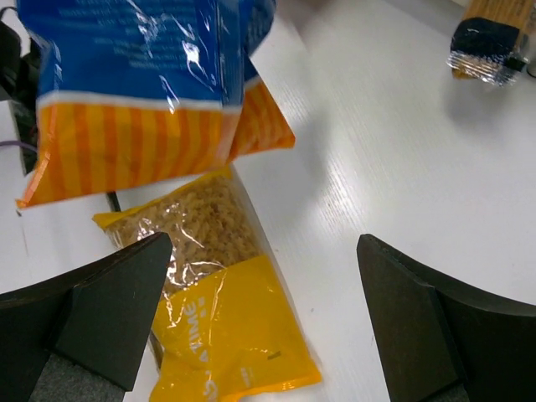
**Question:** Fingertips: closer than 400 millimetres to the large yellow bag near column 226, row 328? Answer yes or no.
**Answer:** Yes

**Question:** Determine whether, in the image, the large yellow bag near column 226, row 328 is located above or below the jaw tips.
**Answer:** Below

